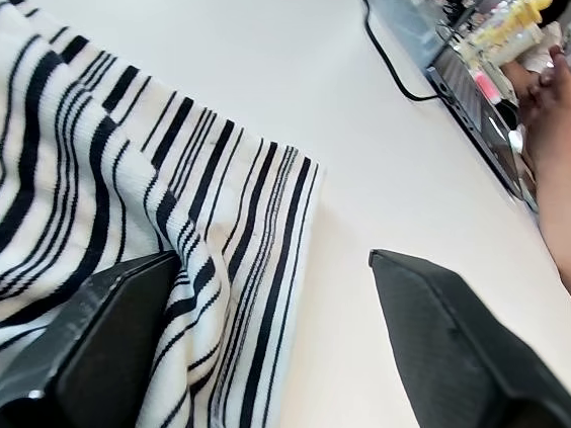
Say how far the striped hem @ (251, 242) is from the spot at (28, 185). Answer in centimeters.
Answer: 6.7
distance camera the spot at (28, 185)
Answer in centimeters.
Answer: 7.9
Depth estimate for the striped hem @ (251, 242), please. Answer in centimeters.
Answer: 11.5
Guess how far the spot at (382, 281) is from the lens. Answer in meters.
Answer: 0.093
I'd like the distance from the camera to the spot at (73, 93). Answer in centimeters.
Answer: 8.8
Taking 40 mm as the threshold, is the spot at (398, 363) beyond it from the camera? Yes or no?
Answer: yes
